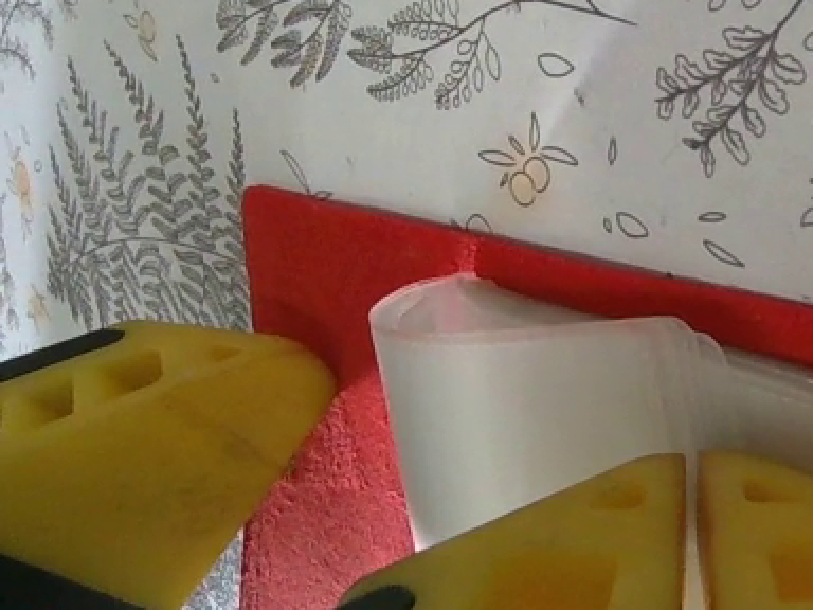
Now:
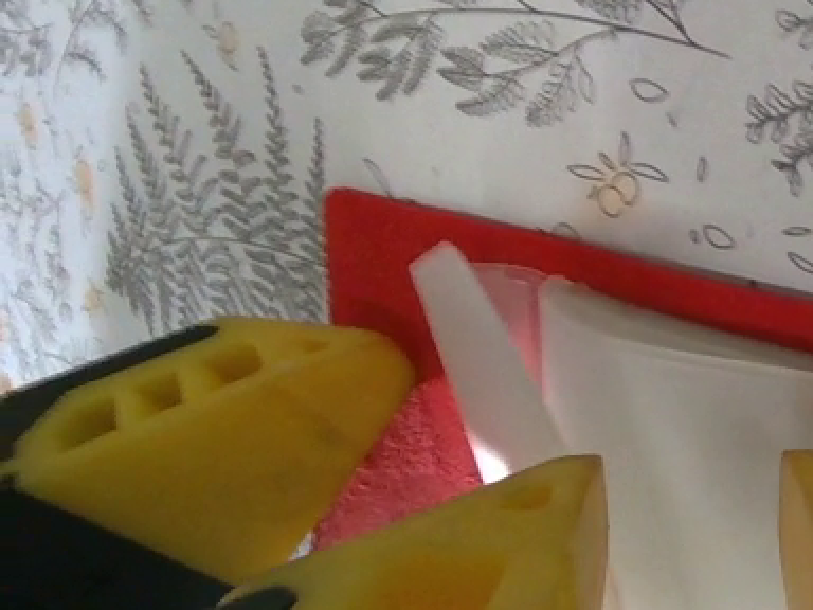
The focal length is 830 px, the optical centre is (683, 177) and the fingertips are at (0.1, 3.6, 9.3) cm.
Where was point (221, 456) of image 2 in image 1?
[120, 471]
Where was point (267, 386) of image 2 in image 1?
[170, 396]
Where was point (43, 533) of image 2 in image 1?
out of view
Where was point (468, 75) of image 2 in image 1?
[378, 56]
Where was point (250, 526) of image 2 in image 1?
[157, 545]
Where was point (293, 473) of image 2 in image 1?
[201, 488]
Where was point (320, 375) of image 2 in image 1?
[229, 384]
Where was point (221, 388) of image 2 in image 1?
[118, 398]
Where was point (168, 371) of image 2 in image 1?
[62, 380]
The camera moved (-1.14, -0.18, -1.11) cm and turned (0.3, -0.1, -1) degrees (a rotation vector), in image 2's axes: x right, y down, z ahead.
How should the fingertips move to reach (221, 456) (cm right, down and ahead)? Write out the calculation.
Same point in image 1: (120, 471)
Lens distortion: small
Without the rotation = (120, 471) rotated by (-0.3, 0.1, 1) degrees = (116, 466)
Shift in x = 116 - 221 = -105 px
Pixels from centre = 116 - 683 = -567 px
Depth = (focal length · move right - pixels from centre · move ahead) / shift = (830 · (-1.14) - (-567) · (-1.11)) / (-105) = (-946.2 - 629.37) / (-105) = -1575.57 / (-105) = 15.0 cm
Right of the camera ≈ -8.5 cm
Down from the camera ≈ 5.1 cm
From the fingertips = (right, down, depth) - fingertips = (-8.5, 5.1, 15.0) - (0.1, 3.6, 9.3) = (-8.6, 1.5, 5.7) cm
Would the fingertips close on that exact spot? no
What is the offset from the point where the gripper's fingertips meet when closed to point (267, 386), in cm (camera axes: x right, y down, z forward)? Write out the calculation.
Same point in image 1: (170, 396)
Lens distortion: small
Without the rotation = (170, 396) rotated by (-0.3, 0.1, 1) degrees = (168, 391)
Shift in x = 168 - 267 = -99 px
Pixels from centre = 168 - 683 = -515 px
Depth = (focal length · move right - pixels from centre · move ahead) / shift = (830 · (-1.14) - (-515) · (-1.11)) / (-99) = (-946.2 - 571.65) / (-99) = -1517.85 / (-99) = 15.3 cm
Right of the camera = (x - centre x) · depth / focal length = (267 - 683) · 15.3 / 830 = -7.7 cm
Down from the camera = (y - centre y) · depth / focal length = (386 - 177) · 15.3 / 830 = 3.9 cm
From the fingertips = (right, down, depth) - fingertips = (-7.7, 3.9, 15.3) - (0.1, 3.6, 9.3) = (-7.8, 0.3, 6.0) cm
Would the fingertips close on that exact spot? no
